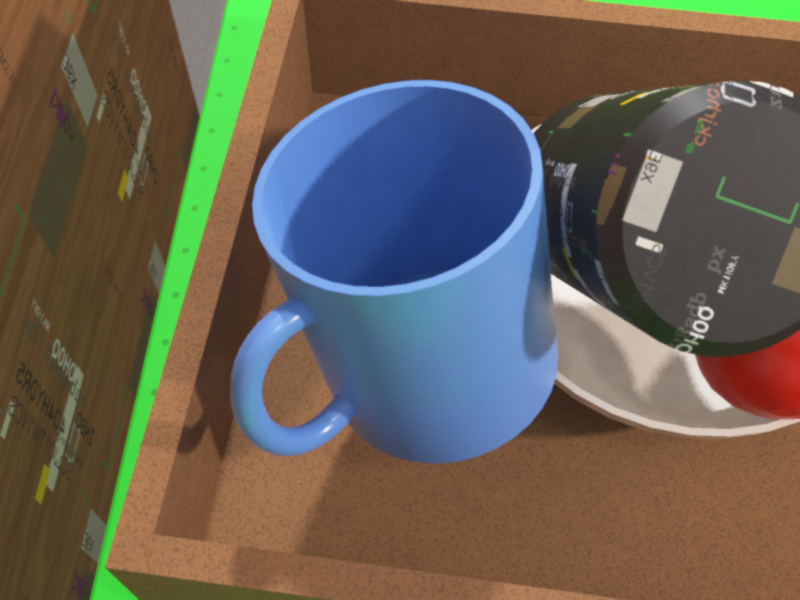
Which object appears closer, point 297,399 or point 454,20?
point 297,399

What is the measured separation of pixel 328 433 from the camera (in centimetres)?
32.8

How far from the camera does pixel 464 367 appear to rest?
11.65 inches

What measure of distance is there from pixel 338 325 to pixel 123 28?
56.3 cm

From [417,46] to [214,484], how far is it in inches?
9.53

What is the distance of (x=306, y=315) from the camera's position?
285 millimetres

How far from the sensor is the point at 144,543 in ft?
1.04

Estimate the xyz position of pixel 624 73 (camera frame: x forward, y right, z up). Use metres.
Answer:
(0.474, 0.115, 0.116)

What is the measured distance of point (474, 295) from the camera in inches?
10.66

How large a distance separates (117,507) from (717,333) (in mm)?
263

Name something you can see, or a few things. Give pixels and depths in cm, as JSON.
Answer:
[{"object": "mug", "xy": [401, 223], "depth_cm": 36.8}]

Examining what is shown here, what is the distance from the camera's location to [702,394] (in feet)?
1.37

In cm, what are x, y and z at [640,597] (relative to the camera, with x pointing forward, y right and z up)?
(38.0, 9.9, -12.2)

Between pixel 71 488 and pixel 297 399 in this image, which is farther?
pixel 71 488

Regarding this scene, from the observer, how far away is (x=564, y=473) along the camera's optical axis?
407mm

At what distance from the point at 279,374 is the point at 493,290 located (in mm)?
181

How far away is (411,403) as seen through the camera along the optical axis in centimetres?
30.9

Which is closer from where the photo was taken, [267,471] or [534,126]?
[267,471]
